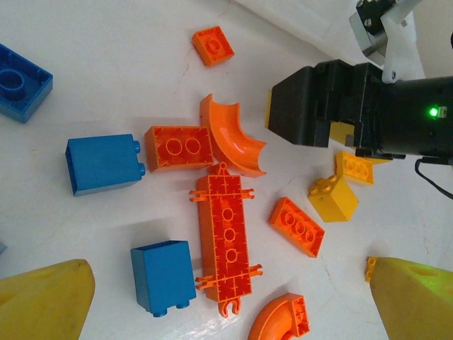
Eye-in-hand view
### Compared with the right side of the image, does the left side show more or less of the yellow brick seen at (330, 196)?
less

### Rotating the image by a half turn, which half holds the yellow brick seen at (330, 196), left or right?
left

### Suppose a check flags an error unless the long red-orange plastic brick seen at (290, 221) sits right of the gripper from the camera's view. Would the check pass?
yes

